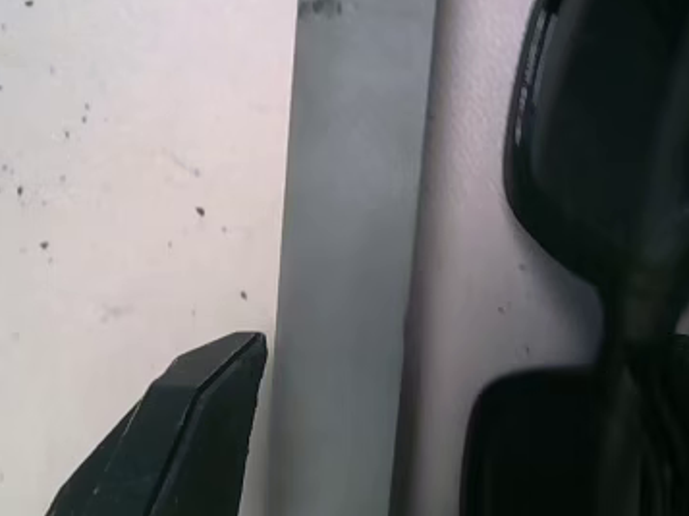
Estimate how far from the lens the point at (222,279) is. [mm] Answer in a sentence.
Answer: As far as I can tell, the point at (222,279) is 139 millimeters from the camera.
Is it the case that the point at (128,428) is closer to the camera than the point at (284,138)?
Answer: yes
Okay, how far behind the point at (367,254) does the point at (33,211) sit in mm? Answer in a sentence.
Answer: The point at (33,211) sits deeper in the scene than the point at (367,254), by 25 millimeters.
